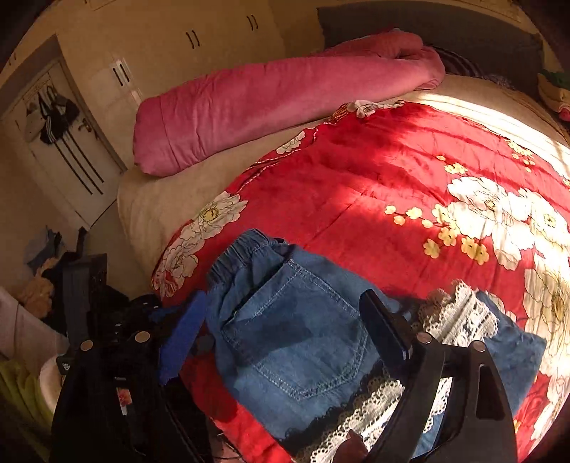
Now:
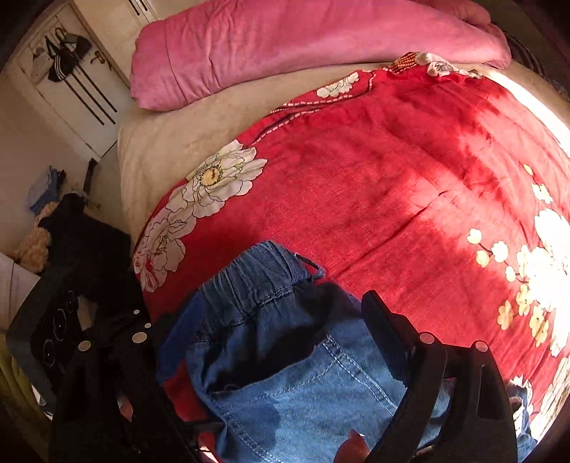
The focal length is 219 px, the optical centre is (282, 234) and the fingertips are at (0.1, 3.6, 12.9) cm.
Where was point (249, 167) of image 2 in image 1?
[237, 205]
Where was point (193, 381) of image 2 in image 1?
[211, 318]
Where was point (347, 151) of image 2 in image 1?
[298, 184]
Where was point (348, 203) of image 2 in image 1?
[301, 212]
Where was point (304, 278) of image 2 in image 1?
[276, 244]
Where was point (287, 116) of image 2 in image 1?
[258, 171]
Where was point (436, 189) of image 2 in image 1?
[358, 191]
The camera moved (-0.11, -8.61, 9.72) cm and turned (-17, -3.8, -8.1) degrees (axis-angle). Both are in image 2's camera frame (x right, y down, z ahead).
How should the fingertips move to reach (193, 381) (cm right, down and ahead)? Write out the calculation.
In image 1: (211, 318)
Lens distortion: too large to triangulate
Depth by eye ≈ 11.0 cm
Right of the camera ≈ -5.8 cm
Down from the camera ≈ 9.6 cm
Offset = (right, down, depth) − fingertips = (-5.8, 9.6, 11.0) − (0.1, 3.6, 12.9) = (-5.9, 6.0, -1.9) cm
Between the fingers? no
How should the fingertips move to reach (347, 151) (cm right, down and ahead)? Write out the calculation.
In image 1: (298, 184)
Lens distortion: too large to triangulate
Depth by eye ≈ 20.8 cm
Right of the camera ≈ 6.7 cm
Down from the camera ≈ -8.5 cm
Offset = (right, down, depth) − fingertips = (6.7, -8.5, 20.8) − (0.1, 3.6, 12.9) = (6.6, -12.1, 7.9) cm
Between the fingers? no
